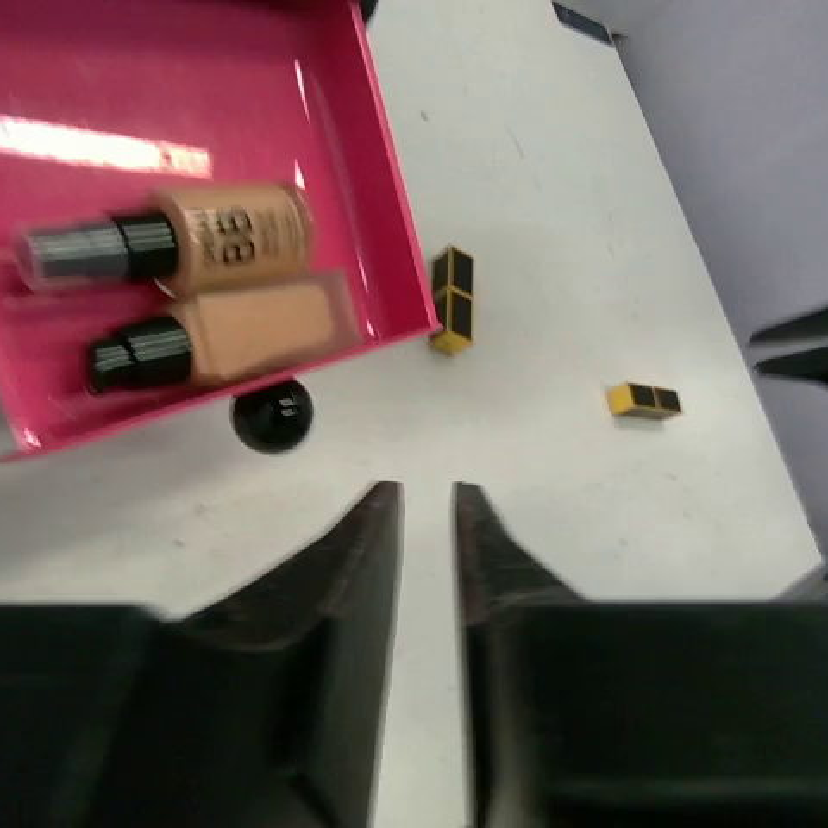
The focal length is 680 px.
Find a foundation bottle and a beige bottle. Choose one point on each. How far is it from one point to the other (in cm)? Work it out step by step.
Foundation bottle: at (214, 237), depth: about 22.4 cm
Beige bottle: at (218, 337), depth: about 22.7 cm
Difference across the image: about 3.3 cm
Depth difference = 22.7 - 22.4 = 0.3 cm
Straight-line distance = sqrt(difference across the image^2 + depth difference^2) = sqrt(3.3^2 + 0.3^2) = 3.3 cm
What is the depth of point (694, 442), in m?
0.645
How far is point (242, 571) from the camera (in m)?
0.339
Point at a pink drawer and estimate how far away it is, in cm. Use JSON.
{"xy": [54, 111], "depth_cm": 22.0}
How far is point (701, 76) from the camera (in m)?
0.835
